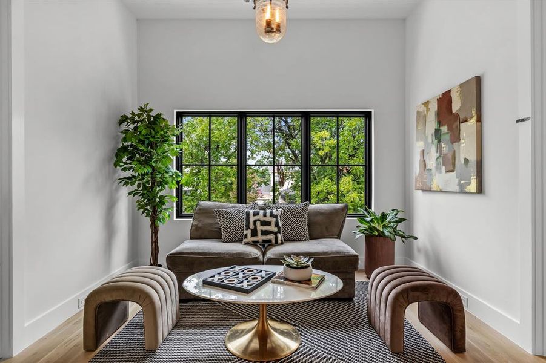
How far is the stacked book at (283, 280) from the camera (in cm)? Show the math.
Edges: (271, 280), (323, 281)
Physical size ≈ 33.6 cm
Size in the image = √((323 − 271)² + (281 − 280)²) = 52 px
Focal length ≈ 330 px
Distance = focal length × physical size ÷ size in the image = 330 × 33.6 ÷ 52 = 213.2 cm
